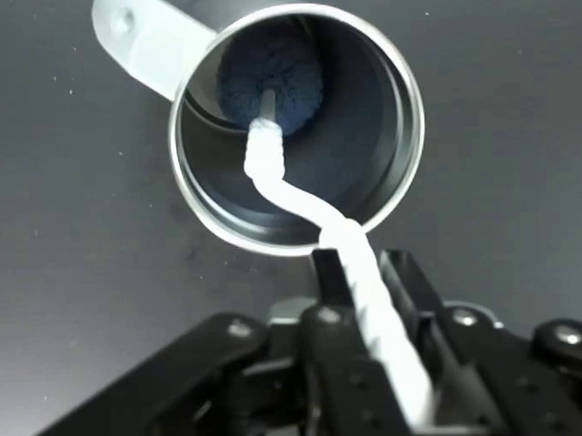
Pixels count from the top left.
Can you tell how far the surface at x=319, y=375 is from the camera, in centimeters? ~10.1 cm
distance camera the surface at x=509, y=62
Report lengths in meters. ~0.447 m
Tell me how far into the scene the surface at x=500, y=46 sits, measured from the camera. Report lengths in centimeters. ~44.2 cm
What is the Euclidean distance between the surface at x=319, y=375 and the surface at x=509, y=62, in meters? ~0.399 m
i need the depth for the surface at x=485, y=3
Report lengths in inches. ~17.0 in
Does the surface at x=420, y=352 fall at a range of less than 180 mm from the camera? yes
